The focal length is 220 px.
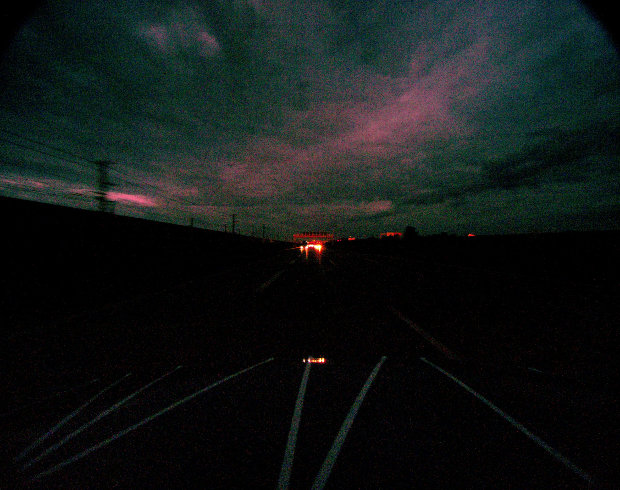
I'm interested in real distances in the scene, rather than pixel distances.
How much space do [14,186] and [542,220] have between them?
72071 millimetres

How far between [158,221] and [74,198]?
13.7 meters

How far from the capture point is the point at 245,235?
7002 cm

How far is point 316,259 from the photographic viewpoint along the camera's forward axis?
2474 centimetres

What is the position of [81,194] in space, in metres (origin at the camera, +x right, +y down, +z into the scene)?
(-30.59, -7.01, 29.01)

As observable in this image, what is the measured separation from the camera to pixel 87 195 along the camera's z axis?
31.5 meters

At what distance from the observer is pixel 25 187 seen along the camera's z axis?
88.1 feet

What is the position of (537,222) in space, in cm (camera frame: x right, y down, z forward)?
(3604, -391, 3463)

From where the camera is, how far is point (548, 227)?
111 feet

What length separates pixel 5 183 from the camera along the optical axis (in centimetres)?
2266

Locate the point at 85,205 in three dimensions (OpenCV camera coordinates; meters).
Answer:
(-32.76, -6.04, 31.63)

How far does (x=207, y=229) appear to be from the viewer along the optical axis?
44.4 m

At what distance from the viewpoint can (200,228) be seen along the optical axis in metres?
41.7

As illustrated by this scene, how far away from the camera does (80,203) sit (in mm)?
31499
